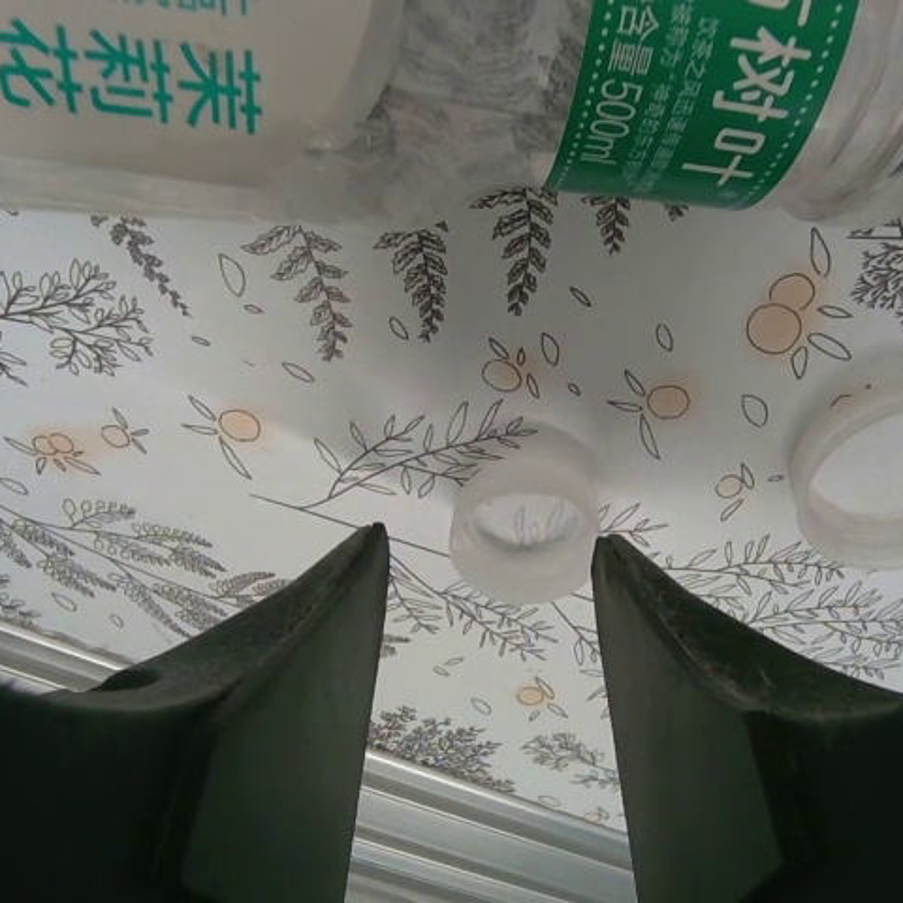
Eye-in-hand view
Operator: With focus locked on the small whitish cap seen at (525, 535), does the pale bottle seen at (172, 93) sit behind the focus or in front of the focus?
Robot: in front of the focus
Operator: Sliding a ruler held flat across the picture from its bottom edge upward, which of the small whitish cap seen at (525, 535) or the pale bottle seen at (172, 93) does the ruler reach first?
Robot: the small whitish cap
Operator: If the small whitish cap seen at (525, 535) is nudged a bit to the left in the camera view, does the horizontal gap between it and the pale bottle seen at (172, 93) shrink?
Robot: yes
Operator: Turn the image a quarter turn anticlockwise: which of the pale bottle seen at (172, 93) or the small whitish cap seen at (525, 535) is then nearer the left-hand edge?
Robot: the pale bottle
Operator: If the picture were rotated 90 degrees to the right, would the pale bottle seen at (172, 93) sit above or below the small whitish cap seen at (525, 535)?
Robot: above
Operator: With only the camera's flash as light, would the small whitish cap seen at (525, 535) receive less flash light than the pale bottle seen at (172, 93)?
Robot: yes
